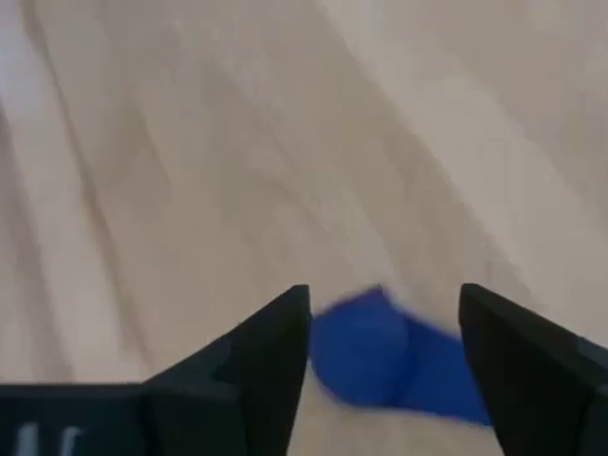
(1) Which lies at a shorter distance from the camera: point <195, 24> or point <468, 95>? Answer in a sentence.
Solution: It's point <468, 95>.
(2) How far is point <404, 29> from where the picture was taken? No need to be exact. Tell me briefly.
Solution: Roughly 10 in.
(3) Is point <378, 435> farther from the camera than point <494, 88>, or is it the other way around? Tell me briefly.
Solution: Looks like point <494, 88>.
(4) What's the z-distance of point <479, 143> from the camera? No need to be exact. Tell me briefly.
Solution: Depth: 8 in.
